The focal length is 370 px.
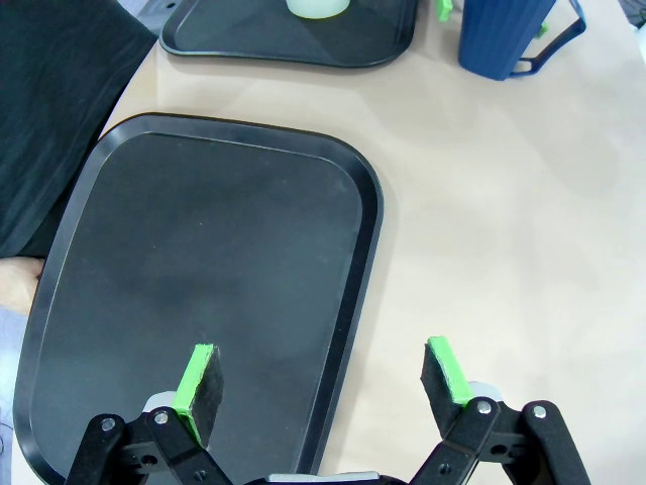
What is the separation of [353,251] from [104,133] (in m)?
0.247

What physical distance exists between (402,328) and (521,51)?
0.255m

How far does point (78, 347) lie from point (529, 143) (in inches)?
16.18

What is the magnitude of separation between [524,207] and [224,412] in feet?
0.874

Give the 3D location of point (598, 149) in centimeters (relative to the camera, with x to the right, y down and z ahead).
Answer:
(26.0, -9.4, 26.6)

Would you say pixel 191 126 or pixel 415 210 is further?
pixel 191 126

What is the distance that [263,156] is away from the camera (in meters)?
0.274

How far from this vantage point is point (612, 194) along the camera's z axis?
253 mm

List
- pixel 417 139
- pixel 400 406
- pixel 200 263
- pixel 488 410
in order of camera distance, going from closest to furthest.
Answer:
pixel 488 410 → pixel 400 406 → pixel 200 263 → pixel 417 139

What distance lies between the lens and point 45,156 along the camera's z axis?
279 mm

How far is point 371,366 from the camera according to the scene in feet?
0.756

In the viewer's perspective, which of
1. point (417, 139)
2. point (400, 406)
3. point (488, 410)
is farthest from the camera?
point (417, 139)

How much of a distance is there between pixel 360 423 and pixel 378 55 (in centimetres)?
30.3

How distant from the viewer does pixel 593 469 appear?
0.191 meters

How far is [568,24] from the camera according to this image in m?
0.315

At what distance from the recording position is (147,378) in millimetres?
232

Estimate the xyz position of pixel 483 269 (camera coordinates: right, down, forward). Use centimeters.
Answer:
(11.5, 1.4, 24.3)

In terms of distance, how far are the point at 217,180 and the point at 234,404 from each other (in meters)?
0.165

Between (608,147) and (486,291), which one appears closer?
(486,291)

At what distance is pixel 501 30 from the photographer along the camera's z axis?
23.2 cm

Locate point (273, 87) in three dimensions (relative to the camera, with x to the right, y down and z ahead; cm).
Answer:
(-4.3, -14.2, 29.8)

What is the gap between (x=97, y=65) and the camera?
295 millimetres
